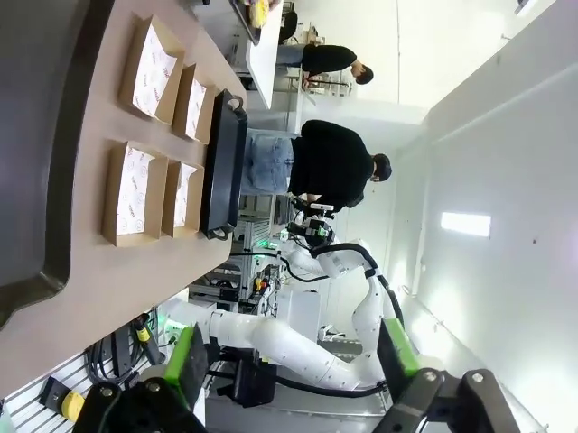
Can you see whether pixel (326, 101) or pixel (452, 176) is farther from the camera?
[A] pixel (452, 176)
[B] pixel (326, 101)
[B]
Depth estimate for pixel (59, 319), please.
[A] 18 cm
[B] 31 cm
[B]
Is pixel (296, 55) nearer than 590 cm to the camera or not?
[A] Yes
[B] No
[A]
Tell me the distance from the viewpoint to pixel (74, 128).
[A] 51 cm
[B] 92 cm
[C] 16 cm
[D] 29 cm
[D]
